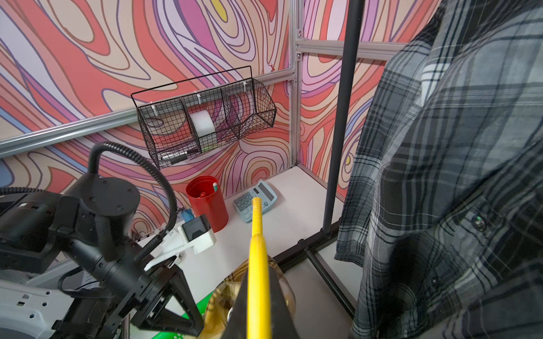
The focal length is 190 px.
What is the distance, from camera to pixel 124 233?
25.1 cm

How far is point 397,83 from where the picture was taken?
27.7cm

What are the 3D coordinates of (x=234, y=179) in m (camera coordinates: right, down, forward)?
(-0.122, 0.042, 0.828)

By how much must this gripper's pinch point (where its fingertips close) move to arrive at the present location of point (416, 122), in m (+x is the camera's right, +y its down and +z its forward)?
(0.147, -0.094, 0.092)

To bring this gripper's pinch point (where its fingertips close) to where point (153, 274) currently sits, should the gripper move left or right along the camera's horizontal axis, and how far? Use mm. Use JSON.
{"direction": "left", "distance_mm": 145}

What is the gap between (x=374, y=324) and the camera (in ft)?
0.915

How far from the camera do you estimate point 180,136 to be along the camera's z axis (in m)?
0.615

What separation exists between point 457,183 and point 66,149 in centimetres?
77.2

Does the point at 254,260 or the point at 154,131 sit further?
the point at 154,131

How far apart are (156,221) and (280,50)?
74.7 cm

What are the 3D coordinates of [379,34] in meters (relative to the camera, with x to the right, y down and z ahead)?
(0.288, -0.307, 0.463)

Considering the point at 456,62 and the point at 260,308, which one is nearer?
the point at 260,308

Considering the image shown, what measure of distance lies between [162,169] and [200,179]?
0.467 ft

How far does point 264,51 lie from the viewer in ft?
2.092

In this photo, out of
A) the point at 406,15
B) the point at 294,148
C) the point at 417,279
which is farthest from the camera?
the point at 294,148

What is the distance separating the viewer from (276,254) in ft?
1.853

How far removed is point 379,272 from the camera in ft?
0.763

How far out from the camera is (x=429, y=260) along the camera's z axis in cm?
24.2

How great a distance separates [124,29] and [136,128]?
231 millimetres

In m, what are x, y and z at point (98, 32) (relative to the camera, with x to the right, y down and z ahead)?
(-0.376, -0.294, 0.435)

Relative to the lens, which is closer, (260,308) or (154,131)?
(260,308)

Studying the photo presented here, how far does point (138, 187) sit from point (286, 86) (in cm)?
63.1

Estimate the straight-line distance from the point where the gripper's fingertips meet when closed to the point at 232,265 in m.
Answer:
0.512

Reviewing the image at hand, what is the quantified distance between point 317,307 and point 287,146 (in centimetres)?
59.5

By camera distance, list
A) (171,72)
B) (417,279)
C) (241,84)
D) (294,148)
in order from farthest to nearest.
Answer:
1. (294,148)
2. (241,84)
3. (171,72)
4. (417,279)

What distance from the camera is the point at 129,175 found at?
0.609m

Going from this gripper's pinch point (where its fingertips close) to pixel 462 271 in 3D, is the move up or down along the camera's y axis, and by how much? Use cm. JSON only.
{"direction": "down", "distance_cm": 4.0}
